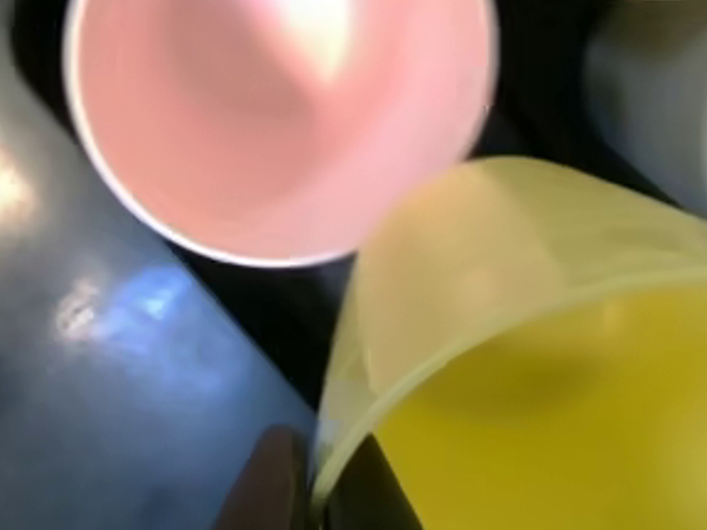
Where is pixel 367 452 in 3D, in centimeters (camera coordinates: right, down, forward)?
(0.1, 2.1, 9.0)

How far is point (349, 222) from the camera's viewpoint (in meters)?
0.154

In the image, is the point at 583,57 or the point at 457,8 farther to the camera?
the point at 583,57

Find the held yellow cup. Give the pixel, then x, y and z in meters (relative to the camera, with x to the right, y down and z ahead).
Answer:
[683, 455], at (0.054, 0.031, 0.138)

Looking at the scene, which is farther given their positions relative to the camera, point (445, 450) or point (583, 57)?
point (583, 57)

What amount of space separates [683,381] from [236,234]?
0.082m

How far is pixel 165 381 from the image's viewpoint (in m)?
0.246

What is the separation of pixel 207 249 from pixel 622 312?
0.078 m

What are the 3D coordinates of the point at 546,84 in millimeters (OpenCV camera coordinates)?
(55, -53, 237)

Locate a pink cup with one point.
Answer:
[288,50]

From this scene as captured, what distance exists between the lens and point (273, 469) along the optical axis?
0.266ft

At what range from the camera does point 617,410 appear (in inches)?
5.95

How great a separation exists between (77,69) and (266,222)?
1.81 inches

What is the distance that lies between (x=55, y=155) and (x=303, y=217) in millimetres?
99

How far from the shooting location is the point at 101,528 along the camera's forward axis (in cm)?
25.8

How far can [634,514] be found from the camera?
13.8 cm

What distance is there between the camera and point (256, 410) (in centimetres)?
25.4

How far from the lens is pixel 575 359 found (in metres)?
0.159
